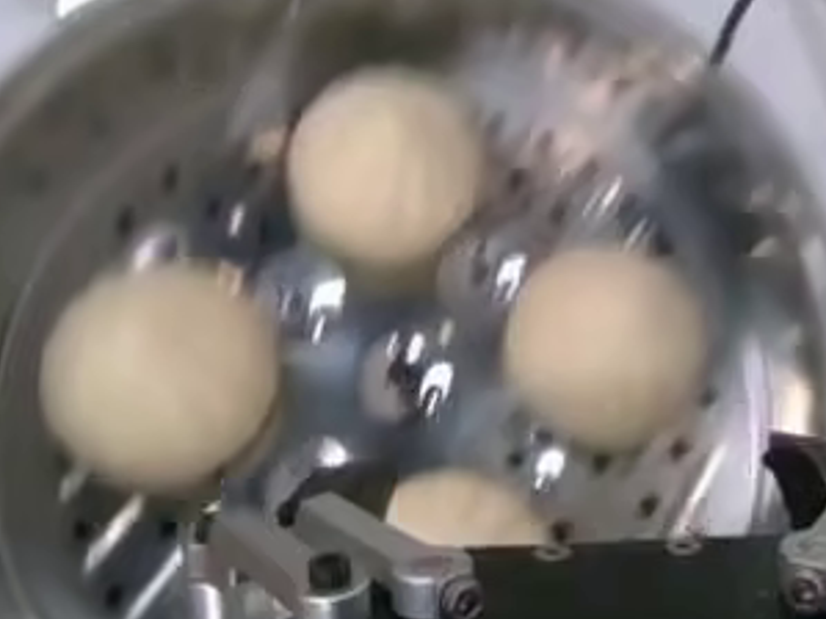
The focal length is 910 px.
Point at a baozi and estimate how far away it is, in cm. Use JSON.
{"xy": [379, 167], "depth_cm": 33.1}
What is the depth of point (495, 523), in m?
0.288
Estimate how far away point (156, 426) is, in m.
0.289
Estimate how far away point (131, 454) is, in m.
0.290
